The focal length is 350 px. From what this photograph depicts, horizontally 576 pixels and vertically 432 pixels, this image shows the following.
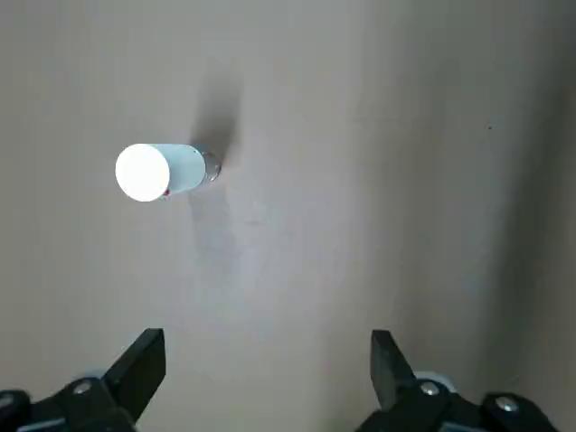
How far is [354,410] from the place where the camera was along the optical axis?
1.928ft

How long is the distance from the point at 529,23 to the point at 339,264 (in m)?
0.411

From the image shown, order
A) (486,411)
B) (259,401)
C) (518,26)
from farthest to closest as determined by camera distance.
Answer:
(259,401)
(518,26)
(486,411)

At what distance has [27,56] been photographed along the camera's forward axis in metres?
0.530

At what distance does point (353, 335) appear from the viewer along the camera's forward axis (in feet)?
1.845

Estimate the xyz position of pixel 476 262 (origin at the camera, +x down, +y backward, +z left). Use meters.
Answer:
(0.070, -0.521, -0.282)

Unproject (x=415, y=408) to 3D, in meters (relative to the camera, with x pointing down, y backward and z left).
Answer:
(0.049, -0.087, -0.032)

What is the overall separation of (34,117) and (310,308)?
52.8 centimetres

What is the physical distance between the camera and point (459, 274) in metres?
0.527

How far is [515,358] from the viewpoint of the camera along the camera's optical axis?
542 millimetres

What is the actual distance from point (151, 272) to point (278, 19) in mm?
433

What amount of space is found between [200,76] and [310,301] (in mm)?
380

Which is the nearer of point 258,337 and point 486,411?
point 486,411

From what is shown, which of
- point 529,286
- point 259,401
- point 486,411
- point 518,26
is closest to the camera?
point 486,411

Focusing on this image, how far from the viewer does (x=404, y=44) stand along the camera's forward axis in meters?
0.476

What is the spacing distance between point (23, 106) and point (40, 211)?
0.544 feet

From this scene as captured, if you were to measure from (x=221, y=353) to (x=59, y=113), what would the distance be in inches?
18.32

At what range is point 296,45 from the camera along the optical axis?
49.0cm

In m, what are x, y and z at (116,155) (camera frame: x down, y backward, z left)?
(-0.094, -0.546, 0.268)

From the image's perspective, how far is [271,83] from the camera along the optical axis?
0.503 metres

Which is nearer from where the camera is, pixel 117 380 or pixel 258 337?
pixel 117 380

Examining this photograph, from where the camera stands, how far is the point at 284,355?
22.91 inches

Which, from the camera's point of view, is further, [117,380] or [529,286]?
[529,286]
